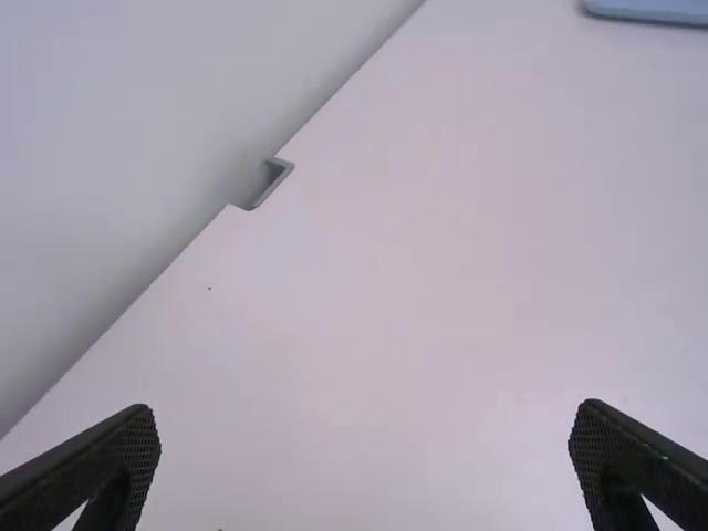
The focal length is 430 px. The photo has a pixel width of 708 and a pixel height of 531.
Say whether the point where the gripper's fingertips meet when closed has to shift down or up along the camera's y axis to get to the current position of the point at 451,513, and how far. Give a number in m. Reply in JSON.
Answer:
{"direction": "down", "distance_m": 0.098}

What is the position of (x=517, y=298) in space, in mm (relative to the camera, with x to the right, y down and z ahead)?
(106, 20, 297)

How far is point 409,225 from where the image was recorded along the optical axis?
349 mm

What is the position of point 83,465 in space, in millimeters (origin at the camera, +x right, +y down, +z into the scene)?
(-46, 32, 70)

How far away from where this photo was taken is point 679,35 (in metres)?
0.420

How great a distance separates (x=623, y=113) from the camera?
1.235 feet

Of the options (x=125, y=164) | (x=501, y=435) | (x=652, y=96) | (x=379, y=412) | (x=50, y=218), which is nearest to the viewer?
(x=501, y=435)

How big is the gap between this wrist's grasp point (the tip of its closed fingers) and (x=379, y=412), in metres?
0.184

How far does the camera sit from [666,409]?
241mm

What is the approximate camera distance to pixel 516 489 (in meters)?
0.233

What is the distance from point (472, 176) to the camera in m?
0.367

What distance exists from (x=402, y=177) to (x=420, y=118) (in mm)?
81

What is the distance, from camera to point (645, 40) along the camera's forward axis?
0.426 metres

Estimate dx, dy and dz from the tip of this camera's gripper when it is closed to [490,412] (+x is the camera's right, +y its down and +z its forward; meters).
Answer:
(0.076, 0.051, 0.163)

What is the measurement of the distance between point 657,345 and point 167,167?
0.384 meters

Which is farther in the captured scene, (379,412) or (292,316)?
(292,316)

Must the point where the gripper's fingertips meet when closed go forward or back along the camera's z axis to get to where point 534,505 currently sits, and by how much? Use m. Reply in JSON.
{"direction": "forward", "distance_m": 0.133}

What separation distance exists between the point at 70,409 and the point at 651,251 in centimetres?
42.9

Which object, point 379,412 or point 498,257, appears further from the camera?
point 498,257

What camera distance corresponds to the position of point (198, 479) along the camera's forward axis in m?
0.267

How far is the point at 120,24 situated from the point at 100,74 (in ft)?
0.120

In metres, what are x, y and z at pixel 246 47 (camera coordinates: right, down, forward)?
(-0.104, -0.198, 0.381)

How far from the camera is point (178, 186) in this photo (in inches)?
14.93

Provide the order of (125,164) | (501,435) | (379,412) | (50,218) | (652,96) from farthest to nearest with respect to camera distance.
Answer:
(652,96) → (125,164) → (50,218) → (379,412) → (501,435)

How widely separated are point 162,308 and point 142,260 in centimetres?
5.6

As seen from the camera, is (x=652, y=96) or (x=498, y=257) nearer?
(x=498, y=257)

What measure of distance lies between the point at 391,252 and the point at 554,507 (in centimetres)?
19.5
